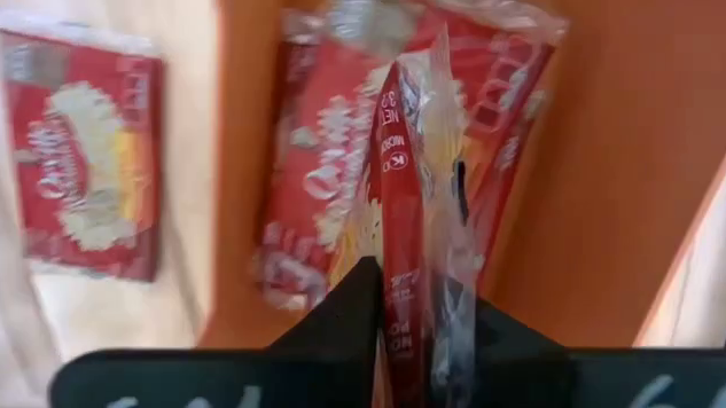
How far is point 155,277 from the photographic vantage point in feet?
0.934

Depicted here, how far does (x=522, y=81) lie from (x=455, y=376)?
0.494 feet

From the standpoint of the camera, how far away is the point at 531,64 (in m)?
0.171

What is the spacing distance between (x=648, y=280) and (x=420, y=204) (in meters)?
0.098

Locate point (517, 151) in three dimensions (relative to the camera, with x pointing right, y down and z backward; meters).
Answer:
(0.080, -0.027, -0.192)

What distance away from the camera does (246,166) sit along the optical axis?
0.642 feet

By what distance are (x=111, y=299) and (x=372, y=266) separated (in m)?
0.293

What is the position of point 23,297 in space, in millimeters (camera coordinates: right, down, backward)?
(-284, 78, -306)

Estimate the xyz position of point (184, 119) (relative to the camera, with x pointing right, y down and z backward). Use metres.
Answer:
(-0.119, -0.056, -0.246)

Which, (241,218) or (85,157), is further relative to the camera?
(85,157)

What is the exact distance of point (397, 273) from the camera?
8.0cm

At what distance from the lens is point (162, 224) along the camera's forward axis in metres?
0.269

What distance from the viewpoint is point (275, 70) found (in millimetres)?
201

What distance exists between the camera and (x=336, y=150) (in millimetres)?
188

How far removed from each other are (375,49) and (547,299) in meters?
0.143

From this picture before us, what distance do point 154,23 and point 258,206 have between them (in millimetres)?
135

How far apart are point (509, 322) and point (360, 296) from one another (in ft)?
0.096

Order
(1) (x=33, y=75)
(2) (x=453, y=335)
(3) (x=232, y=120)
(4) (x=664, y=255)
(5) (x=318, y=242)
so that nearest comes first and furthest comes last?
(2) (x=453, y=335) < (4) (x=664, y=255) < (3) (x=232, y=120) < (5) (x=318, y=242) < (1) (x=33, y=75)

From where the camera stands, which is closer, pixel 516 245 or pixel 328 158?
pixel 328 158

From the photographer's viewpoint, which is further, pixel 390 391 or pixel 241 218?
pixel 241 218

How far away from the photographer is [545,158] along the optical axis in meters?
0.194

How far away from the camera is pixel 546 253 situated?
0.596 ft

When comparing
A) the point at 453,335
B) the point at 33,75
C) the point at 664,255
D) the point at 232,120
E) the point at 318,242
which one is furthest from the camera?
the point at 33,75
